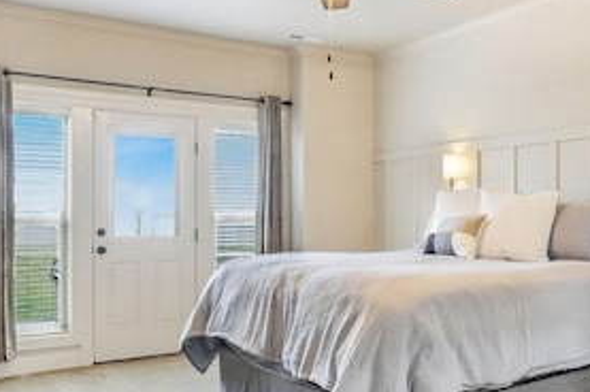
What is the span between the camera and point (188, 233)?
606 cm

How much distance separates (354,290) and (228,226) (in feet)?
11.8

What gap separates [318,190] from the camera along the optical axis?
20.5 feet

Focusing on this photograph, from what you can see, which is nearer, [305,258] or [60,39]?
[305,258]

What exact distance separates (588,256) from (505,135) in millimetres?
1582

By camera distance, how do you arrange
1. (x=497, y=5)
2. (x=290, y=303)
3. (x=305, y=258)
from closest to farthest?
(x=290, y=303)
(x=305, y=258)
(x=497, y=5)

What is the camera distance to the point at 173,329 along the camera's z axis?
5972mm

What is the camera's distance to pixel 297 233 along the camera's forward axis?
247 inches

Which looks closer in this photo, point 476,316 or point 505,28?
point 476,316

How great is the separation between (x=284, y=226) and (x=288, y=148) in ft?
2.49

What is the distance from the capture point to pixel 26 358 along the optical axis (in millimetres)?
5418

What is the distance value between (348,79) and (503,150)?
2.09 m

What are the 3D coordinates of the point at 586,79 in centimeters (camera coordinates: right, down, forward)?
(197, -80, 415)

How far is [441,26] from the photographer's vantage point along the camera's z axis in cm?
541

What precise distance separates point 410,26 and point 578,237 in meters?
2.61

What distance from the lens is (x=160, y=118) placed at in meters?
5.98

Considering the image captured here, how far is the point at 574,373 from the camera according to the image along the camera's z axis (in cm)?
298

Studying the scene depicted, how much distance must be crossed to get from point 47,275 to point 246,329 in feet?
8.96

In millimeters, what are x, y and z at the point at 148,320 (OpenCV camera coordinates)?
(-1210, 1086, 5888)

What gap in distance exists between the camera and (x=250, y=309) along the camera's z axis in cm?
347

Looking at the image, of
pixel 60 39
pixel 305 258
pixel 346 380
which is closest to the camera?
pixel 346 380

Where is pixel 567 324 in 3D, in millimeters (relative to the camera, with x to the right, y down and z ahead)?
(1307, 619, 2894)

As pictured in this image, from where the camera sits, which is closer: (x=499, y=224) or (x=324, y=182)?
(x=499, y=224)
